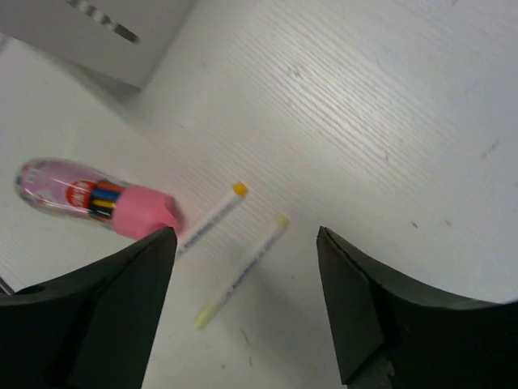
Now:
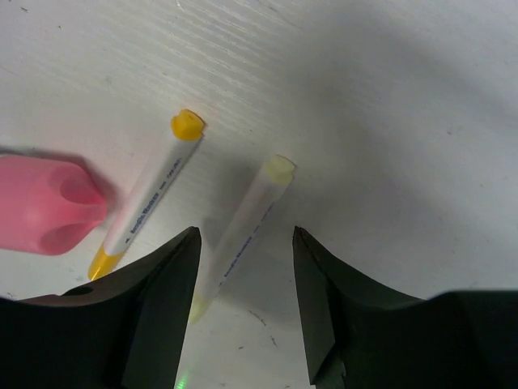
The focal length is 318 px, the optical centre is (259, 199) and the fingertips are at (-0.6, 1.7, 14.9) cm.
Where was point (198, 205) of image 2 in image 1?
[231, 239]
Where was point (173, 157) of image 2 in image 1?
[227, 203]
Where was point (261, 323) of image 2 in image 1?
[245, 341]
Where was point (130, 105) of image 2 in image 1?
[212, 175]
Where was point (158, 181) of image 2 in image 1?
[214, 215]
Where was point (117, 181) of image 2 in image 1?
[188, 215]
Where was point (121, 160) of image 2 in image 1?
[195, 203]
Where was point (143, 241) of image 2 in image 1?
[189, 256]
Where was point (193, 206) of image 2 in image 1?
[228, 239]
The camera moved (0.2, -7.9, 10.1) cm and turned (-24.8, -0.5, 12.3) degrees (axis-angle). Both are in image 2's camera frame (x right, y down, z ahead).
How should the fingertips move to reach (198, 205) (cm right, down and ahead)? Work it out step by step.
Match in image 1: (231, 239)
Lens distortion: small
Without the rotation = (231, 239) rotated by (24.8, 0.5, -12.3) degrees = (227, 104)
Shift in y = 104 - 205 = -101 px
Pixels from centre = 104 - 199 = -95 px
Depth = (focal length · move down - pixels from centre · move ahead) / shift = (318 · (-7.9) - (-95) · 10.1) / (-101) = (-2512.2 - (-959.5)) / (-101) = -1552.7 / (-101) = 15.4 cm
Right of the camera = (x - centre x) · depth / focal length = (198 - 259) · 15.4 / 318 = -3.0 cm
Down from the camera = (y - centre y) · depth / focal length = (205 - 199) · 15.4 / 318 = 0.3 cm
Offset = (right, down, depth) - fingertips = (-3.0, 0.3, 15.4) - (-0.6, 1.7, 14.9) = (-2.4, -1.4, 0.5) cm
Between the fingers? maybe
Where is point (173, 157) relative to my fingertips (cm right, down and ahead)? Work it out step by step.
Match in image 1: (227, 203)
Lens distortion: small
Without the rotation = (227, 203) rotated by (24.8, 0.5, -12.3) degrees = (213, 66)
Shift in y = 66 - 157 = -91 px
Pixels from centre = 66 - 199 = -133 px
Depth = (focal length · move down - pixels from centre · move ahead) / shift = (318 · (-7.9) - (-133) · 10.1) / (-91) = (-2512.2 - (-1343.3)) / (-91) = -1168.9 / (-91) = 12.8 cm
Right of the camera = (x - centre x) · depth / focal length = (173 - 259) · 12.8 / 318 = -3.5 cm
Down from the camera = (y - centre y) · depth / focal length = (157 - 199) · 12.8 / 318 = -1.7 cm
Offset = (right, down, depth) - fingertips = (-3.5, -1.7, 12.8) - (-0.6, 1.7, 14.9) = (-2.9, -3.4, -2.1) cm
Between the fingers? no
